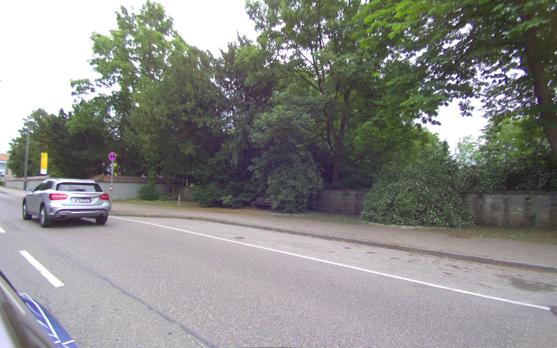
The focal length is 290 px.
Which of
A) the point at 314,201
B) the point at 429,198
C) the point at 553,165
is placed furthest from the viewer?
the point at 314,201

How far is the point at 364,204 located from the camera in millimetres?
12630

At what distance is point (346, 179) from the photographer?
15.8 metres

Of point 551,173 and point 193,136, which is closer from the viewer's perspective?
point 551,173

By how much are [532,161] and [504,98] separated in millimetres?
3056

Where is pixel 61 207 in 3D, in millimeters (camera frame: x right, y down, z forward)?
(-5770, 916, 7835)

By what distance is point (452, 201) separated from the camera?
10844 millimetres

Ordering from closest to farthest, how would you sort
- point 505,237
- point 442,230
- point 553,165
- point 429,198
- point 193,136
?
point 505,237, point 442,230, point 429,198, point 553,165, point 193,136

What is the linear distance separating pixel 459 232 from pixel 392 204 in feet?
7.88

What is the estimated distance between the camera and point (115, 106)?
22.8 m

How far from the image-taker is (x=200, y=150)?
1794 centimetres

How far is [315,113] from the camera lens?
11500 millimetres

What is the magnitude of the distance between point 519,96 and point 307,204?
10.9 metres

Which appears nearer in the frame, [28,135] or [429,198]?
[429,198]

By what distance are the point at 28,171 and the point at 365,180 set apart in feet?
177

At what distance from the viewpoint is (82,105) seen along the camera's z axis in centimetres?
2214

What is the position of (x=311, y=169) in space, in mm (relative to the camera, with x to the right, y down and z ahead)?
(1964, -176, 15360)

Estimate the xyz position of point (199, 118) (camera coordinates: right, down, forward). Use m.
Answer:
(-4.50, -3.17, 17.40)

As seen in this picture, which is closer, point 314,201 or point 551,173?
point 551,173

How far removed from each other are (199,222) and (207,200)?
5.90m

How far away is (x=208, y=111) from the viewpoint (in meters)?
17.5

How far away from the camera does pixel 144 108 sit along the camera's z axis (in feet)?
49.6

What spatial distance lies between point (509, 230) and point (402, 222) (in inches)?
130
